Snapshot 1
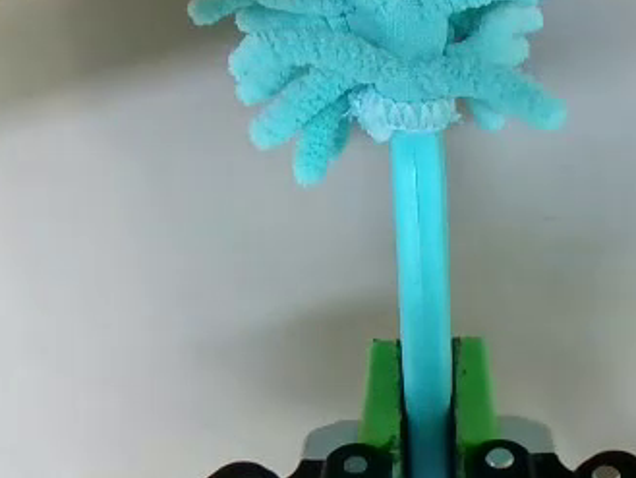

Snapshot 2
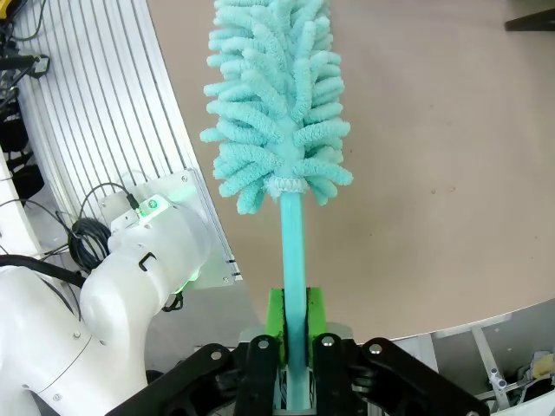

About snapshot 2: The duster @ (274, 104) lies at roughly 0.117 m from the camera.
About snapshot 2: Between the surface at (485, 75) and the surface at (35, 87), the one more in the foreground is the surface at (485, 75).
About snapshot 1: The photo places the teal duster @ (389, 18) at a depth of 0.111 m.
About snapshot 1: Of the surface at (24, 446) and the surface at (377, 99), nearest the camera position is the surface at (377, 99).
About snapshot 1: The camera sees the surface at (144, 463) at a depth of 0.238 m.
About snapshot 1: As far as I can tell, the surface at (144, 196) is 0.216 m from the camera.
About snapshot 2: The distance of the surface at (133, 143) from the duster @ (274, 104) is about 0.497 m.
